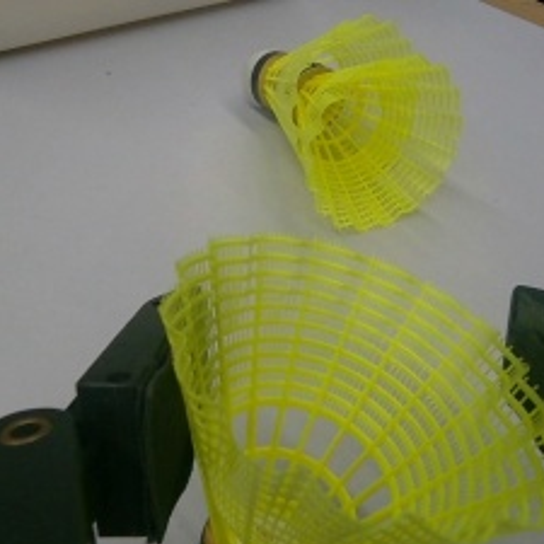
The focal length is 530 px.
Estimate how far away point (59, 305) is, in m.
0.171
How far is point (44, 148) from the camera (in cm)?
22.4
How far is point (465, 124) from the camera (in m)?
0.264
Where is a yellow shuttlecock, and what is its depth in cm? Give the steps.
Location: (361, 102)
Edge pixels: (324, 38), (419, 203)
Size in the image = √((419 - 324)² + (203 - 38)²) = 190 px
Real size ≈ 7.4 cm
Distance from the camera = focal length × real size / size in the image = 530 × 7.4 / 190 = 20.6 cm
